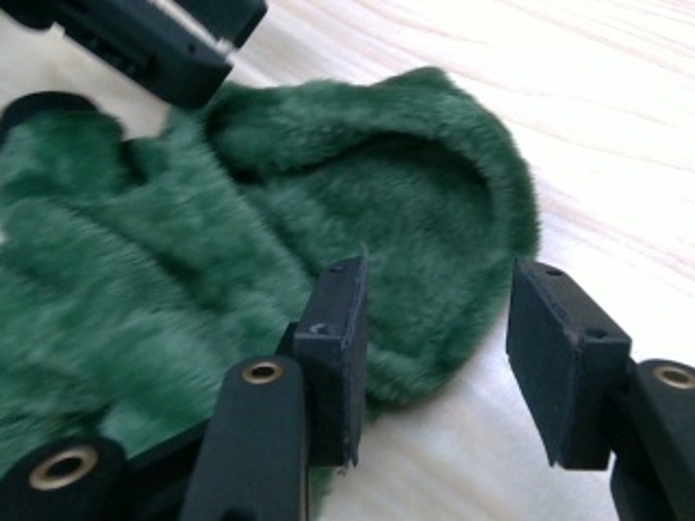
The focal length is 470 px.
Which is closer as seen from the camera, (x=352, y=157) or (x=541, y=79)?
(x=352, y=157)

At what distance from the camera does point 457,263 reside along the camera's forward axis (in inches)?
6.05

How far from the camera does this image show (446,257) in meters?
0.16

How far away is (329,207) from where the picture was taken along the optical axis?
165 millimetres

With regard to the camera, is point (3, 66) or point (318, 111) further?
point (3, 66)

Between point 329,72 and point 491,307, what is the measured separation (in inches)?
5.24

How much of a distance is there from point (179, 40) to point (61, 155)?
0.06 meters

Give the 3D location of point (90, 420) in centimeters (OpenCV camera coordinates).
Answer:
(-6.0, 3.7, 11.6)

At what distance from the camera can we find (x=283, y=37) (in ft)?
0.76

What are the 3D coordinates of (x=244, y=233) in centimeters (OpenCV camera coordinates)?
(-2.9, -0.8, 13.8)

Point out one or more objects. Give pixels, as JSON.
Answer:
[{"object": "garment", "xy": [148, 270]}]

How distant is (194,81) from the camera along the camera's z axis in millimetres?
147

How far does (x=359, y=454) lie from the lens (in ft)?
0.46

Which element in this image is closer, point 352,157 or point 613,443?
point 613,443

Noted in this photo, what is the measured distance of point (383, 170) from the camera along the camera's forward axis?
0.543ft

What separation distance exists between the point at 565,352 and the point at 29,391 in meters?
0.12

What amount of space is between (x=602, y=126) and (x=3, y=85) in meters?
0.29

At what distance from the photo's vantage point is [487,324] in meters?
0.14
